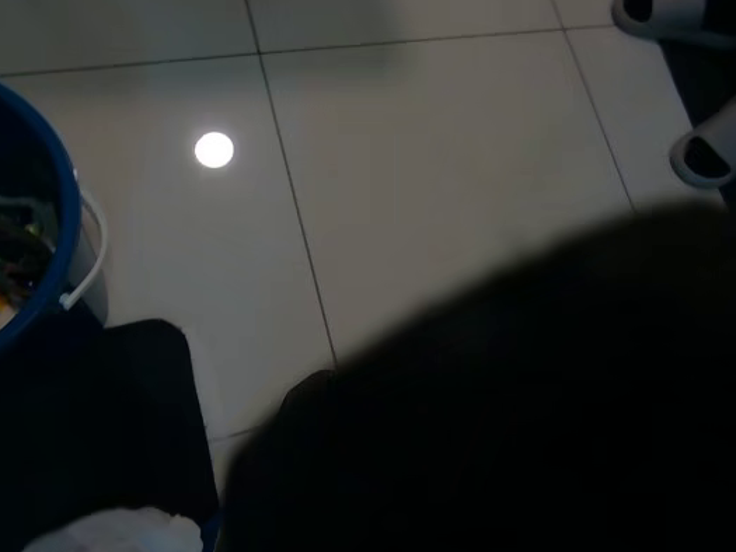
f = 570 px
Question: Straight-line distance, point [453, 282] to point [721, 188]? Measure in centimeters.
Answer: Best guess: 52.6cm.

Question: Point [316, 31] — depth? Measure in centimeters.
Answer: Roughly 90.0cm from the viewpoint.

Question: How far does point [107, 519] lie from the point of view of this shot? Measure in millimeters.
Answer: It's about 569mm away.

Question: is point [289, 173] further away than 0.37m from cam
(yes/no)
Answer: yes

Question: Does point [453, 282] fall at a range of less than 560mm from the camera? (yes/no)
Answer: no

